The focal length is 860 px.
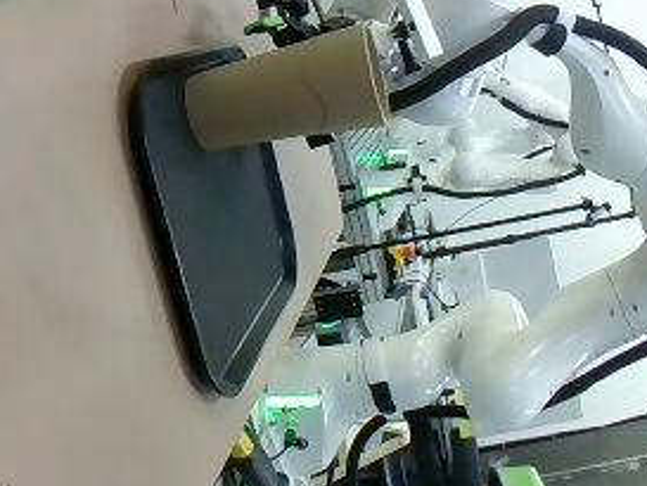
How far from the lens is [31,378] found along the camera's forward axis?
403 mm

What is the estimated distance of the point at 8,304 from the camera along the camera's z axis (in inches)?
15.59

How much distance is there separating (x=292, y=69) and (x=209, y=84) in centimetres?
7.1

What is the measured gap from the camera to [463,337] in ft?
3.675

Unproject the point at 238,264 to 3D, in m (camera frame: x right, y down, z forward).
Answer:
(-0.079, 0.020, 0.794)

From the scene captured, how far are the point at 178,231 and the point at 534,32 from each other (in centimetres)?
40.2

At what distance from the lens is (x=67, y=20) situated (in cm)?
52.0

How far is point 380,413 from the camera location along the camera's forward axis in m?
1.182

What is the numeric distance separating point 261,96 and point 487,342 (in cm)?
56.4

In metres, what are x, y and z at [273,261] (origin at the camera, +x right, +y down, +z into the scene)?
(-0.053, 0.020, 0.913)

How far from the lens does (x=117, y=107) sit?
578 millimetres

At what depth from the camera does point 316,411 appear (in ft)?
3.839

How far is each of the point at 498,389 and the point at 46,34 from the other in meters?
0.775

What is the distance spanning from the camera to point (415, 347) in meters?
1.155

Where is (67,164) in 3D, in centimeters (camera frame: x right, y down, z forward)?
(-14.9, -4.5, 48.6)

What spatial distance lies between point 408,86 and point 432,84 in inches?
0.87

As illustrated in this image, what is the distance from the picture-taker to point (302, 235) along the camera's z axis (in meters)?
1.074

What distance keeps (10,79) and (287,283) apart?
0.541 meters
